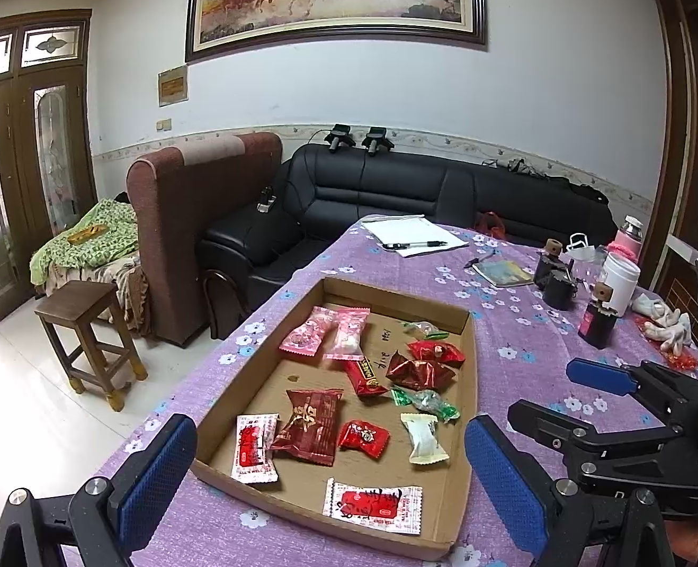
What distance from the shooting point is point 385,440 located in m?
0.246

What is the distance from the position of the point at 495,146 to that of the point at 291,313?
65.49 inches

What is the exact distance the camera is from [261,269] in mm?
1318

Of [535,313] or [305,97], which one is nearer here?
[535,313]

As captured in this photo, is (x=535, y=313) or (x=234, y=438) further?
(x=535, y=313)

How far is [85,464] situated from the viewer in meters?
0.783

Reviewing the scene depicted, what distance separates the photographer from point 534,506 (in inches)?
2.26

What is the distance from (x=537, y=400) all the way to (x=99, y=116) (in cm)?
354.1

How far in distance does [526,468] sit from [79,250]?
2.192 metres

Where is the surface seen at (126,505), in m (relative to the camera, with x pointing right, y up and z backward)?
(-0.054, -0.053, -0.051)

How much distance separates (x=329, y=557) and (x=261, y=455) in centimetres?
9.5

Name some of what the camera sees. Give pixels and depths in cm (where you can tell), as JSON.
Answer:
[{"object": "cardboard tray", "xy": [468, 380], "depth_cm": 30.0}, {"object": "small red candy", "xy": [364, 437], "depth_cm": 24.3}, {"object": "white cup", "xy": [620, 280]}, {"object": "cream wrapped candy", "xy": [423, 439], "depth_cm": 23.9}, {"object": "dark red packet", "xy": [311, 423], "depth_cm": 24.7}, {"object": "pen", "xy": [413, 244], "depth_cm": 66.2}]

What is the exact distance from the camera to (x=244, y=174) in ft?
5.038

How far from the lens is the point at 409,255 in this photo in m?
0.624

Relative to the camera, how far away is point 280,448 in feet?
0.759

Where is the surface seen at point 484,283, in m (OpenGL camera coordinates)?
(0.243, 0.005, -0.550)

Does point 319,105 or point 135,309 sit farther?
point 319,105

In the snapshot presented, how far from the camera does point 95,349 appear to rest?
3.034ft
